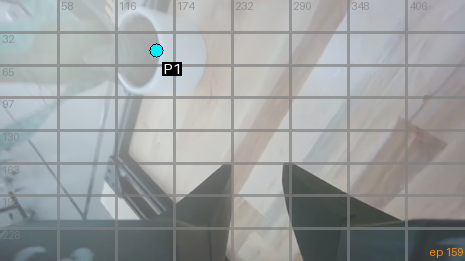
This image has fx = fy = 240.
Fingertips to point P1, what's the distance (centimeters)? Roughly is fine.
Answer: Approximately 22 cm.
